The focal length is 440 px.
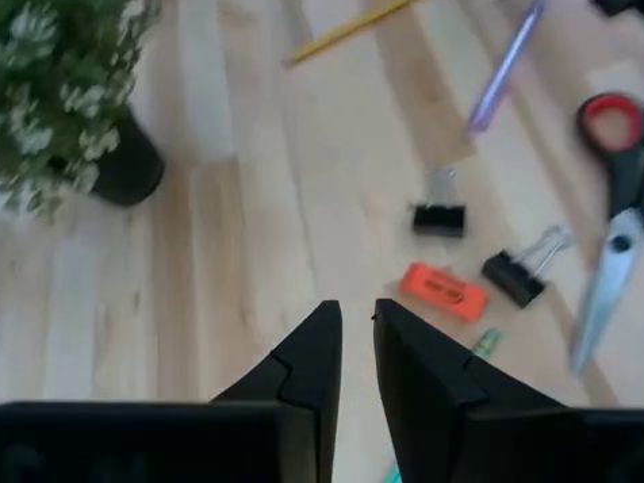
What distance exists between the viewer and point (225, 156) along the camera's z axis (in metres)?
0.368

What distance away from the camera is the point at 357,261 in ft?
0.971

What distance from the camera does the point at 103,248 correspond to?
362mm

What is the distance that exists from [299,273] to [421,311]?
0.086 m

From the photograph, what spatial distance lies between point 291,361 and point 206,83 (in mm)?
397

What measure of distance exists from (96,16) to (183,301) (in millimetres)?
187

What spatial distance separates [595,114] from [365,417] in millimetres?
248

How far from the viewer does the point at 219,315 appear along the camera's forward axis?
30.7 cm

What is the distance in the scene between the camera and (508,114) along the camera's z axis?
1.028 feet

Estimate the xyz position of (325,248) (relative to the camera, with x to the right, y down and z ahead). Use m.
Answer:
(0.002, 0.005, 0.307)

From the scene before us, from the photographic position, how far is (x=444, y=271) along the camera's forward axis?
0.277m

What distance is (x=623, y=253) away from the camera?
0.815 feet

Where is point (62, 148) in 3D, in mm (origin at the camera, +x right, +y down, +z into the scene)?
(-143, -52, 240)

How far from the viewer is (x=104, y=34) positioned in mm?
243

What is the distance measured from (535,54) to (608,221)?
0.145m

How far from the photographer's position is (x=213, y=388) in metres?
0.285

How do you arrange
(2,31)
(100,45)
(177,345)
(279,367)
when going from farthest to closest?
(177,345) → (100,45) → (2,31) → (279,367)

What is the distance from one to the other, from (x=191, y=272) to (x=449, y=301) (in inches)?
7.36

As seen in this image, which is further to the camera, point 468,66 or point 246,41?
point 246,41

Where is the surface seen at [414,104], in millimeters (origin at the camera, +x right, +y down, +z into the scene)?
(71, -105, 339)

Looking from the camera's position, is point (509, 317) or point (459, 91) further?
point (459, 91)

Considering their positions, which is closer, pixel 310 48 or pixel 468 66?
pixel 468 66

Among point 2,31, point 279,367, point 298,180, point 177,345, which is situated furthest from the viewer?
point 298,180
